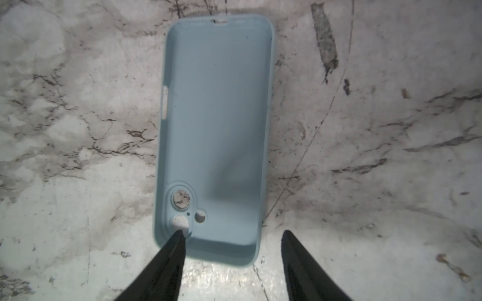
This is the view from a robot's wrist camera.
I'm curious how wide the pale blue silicone phone case near column 218, row 50 is. A rough figure will do. Use a full sentence.
The span of the pale blue silicone phone case near column 218, row 50 from edge to edge is 80 millimeters.
